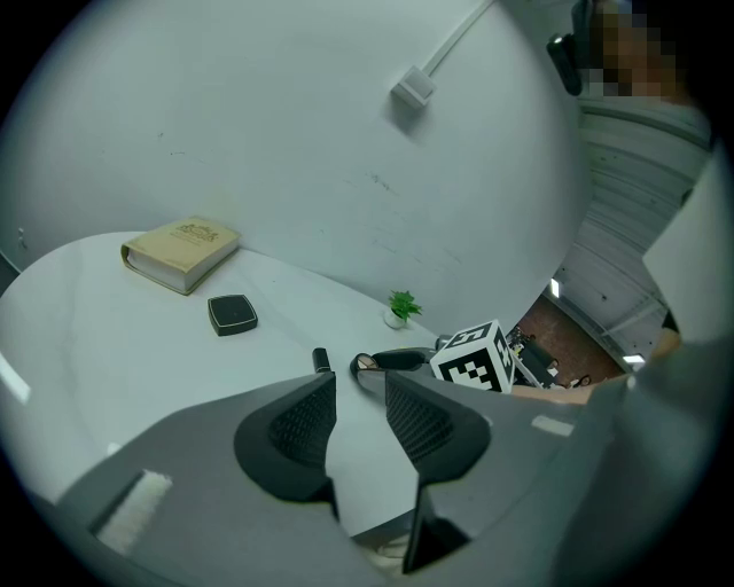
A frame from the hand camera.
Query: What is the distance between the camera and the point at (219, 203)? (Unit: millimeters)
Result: The depth is 326 millimeters.
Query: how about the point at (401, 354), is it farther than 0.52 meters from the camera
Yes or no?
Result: No.
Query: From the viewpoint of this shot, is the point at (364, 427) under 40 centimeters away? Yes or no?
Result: Yes.
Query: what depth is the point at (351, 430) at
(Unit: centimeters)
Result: Approximately 19.6 centimeters.
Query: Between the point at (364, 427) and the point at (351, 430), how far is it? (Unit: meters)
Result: Around 0.022 meters, point to point.
